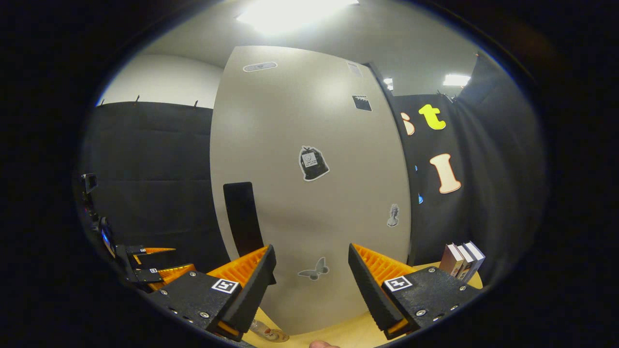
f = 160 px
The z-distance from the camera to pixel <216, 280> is 0.06 m.
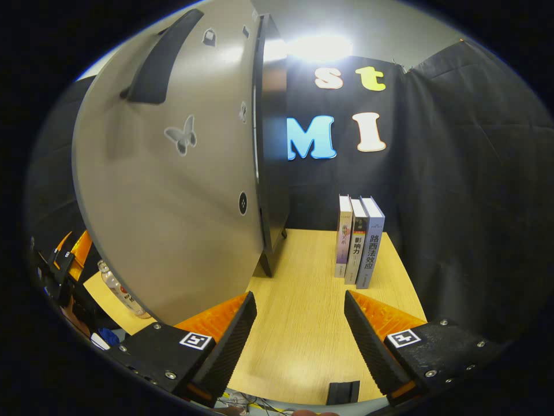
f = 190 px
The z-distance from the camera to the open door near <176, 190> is 0.17 m.
